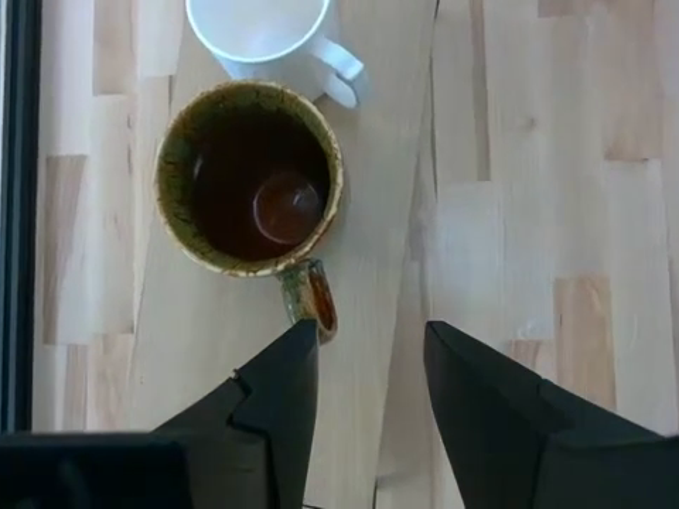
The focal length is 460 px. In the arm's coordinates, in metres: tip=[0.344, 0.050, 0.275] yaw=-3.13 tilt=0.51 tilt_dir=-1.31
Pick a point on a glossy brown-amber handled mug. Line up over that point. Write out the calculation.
Glossy brown-amber handled mug: pixel (228, 190)
Where the gripper would land: (390, 330)
Error right in the image ≈ -0.103 m
Error up in the image ≈ 0.093 m
Image right, in the arm's axes = (cos(yaw), sin(yaw)) = (cos(-3.13), sin(-3.13)) = (-1.000, -0.012)
Image up, in the arm's axes = (-sin(yaw), cos(yaw)) = (0.012, -1.000)
Move = error right × image right + error up × image up = -0.103 × (-1.000, -0.012) + 0.093 × (0.012, -1.000) = (0.104, -0.092) m
Goal = tip + move = (0.344, 0.050) + (0.104, -0.092) = (0.448, -0.042) m
Length of the move = √(0.104² + (-0.092)²) = 0.139 m
Lined up before moving (within 0.02 m)? 0.139 ≥ 0.02, so no
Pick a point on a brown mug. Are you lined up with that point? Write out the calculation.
Brown mug: pixel (228, 101)
Where the gripper would land: (390, 330)
Error right in the image ≈ -0.080 m
Error up in the image ≈ 0.121 m
Image right, in the arm's axes = (cos(yaw), sin(yaw)) = (cos(-3.13), sin(-3.13)) = (-1.000, -0.012)
Image up, in the arm's axes = (-sin(yaw), cos(yaw)) = (0.012, -1.000)
Move = error right × image right + error up × image up = -0.080 × (-1.000, -0.012) + 0.121 × (0.012, -1.000) = (0.081, -0.120) m
Goal = tip + move = (0.344, 0.050) + (0.081, -0.120) = (0.425, -0.070) m
Length of the move = √(0.081² + (-0.120)²) = 0.145 m
Lined up (within 0.02 m)? 0.145 ≥ 0.02, so no
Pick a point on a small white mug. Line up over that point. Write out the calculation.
Small white mug: pixel (268, 37)
Where the gripper would land: (390, 330)
Error right in the image ≈ -0.067 m
Error up in the image ≈ 0.174 m
Image right, in the arm's axes = (cos(yaw), sin(yaw)) = (cos(-3.13), sin(-3.13)) = (-1.000, -0.012)
Image up, in the arm's axes = (-sin(yaw), cos(yaw)) = (0.012, -1.000)
Move = error right × image right + error up × image up = -0.067 × (-1.000, -0.012) + 0.174 × (0.012, -1.000) = (0.069, -0.173) m
Goal = tip + move = (0.344, 0.050) + (0.069, -0.173) = (0.413, -0.123) m
Length of the move = √(0.069² + (-0.173)²) = 0.186 m
Lined up before moving (within 0.02 m)? 0.186 ≥ 0.02, so no
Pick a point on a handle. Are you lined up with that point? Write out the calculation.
Handle: pixel (344, 77)
Where the gripper would land: (390, 330)
Error right in the image ≈ -0.021 m
Error up in the image ≈ 0.148 m
Image right, in the arm's axes = (cos(yaw), sin(yaw)) = (cos(-3.13), sin(-3.13)) = (-1.000, -0.012)
Image up, in the arm's axes = (-sin(yaw), cos(yaw)) = (0.012, -1.000)
Move = error right × image right + error up × image up = -0.021 × (-1.000, -0.012) + 0.148 × (0.012, -1.000) = (0.023, -0.148) m
Goal = tip + move = (0.344, 0.050) + (0.023, -0.148) = (0.367, -0.098) m
Length of the move = √(0.023² + (-0.148)²) = 0.150 m
Lined up (within 0.02 m)? 0.150 ≥ 0.02, so no
